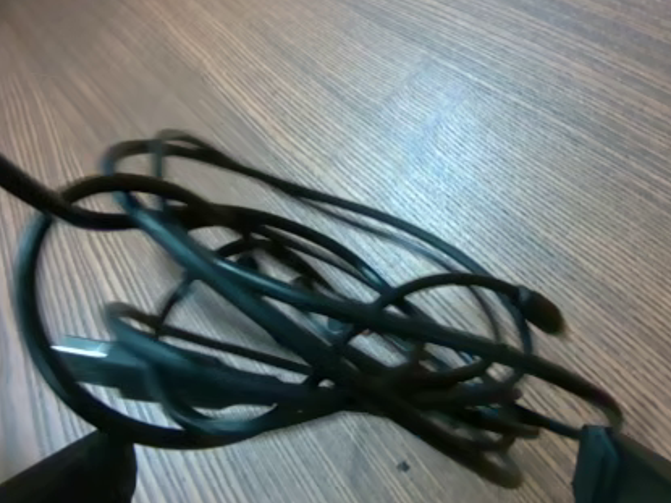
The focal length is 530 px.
(1) Less than 110 millimetres between the lens and the point at (435, 130)?
1. No 2. Yes
Solution: 1
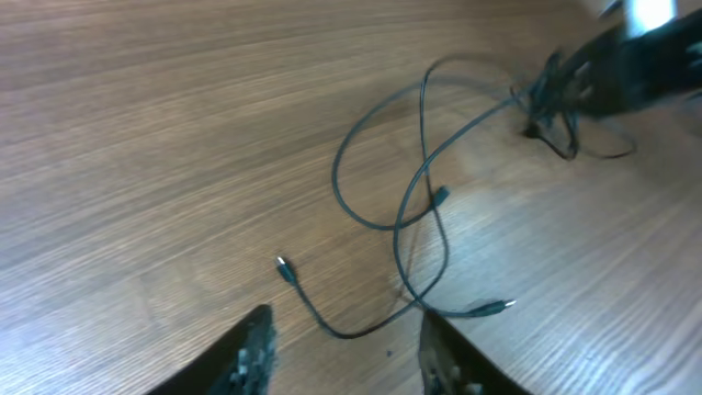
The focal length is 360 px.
(2) Less than 210 millimetres between the lens and the point at (146, 134)?
1. Yes 2. No
Solution: 2
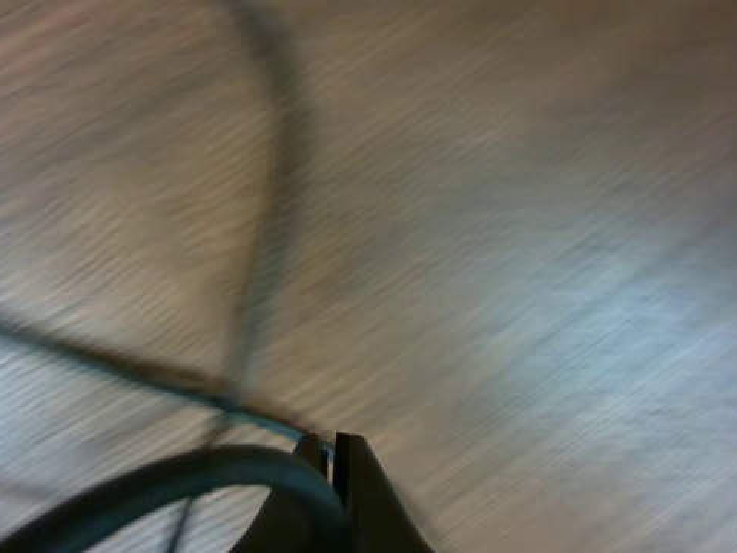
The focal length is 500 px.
(3) Less than 300 millimetres between the lens and the point at (553, 327)?
1. Yes 2. No
Solution: 1
